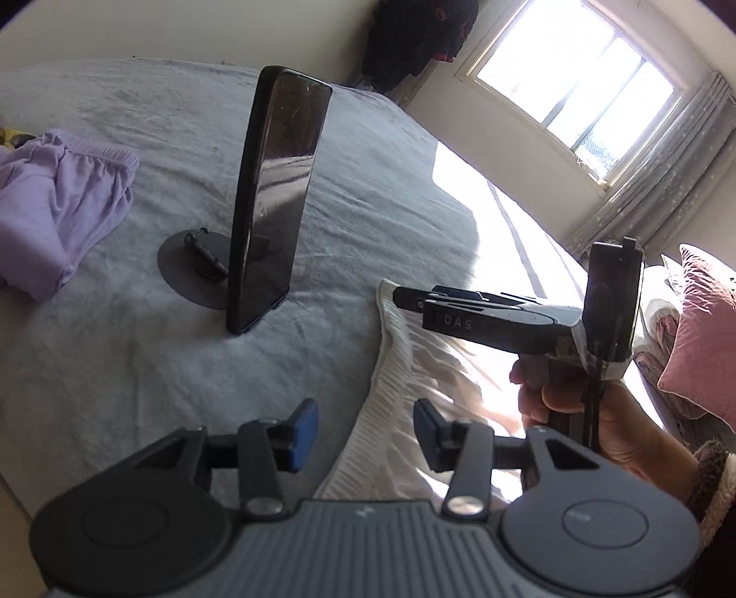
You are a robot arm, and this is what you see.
Prompt: Do you see a white ribbed garment anywhere? Write 1 for yes and 0 for no.
Response: 1

Prompt: Let me know the depth of the point at [144, 400].
Response: 14.3 cm.

Prompt: Find the real distance, not the image one, between the point at [351, 58] and the point at [323, 155].
Response: 199.0 cm.

Prompt: Point to the bed.
Response: [138, 368]

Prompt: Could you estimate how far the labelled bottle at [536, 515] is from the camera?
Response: Labelled bottle not found.

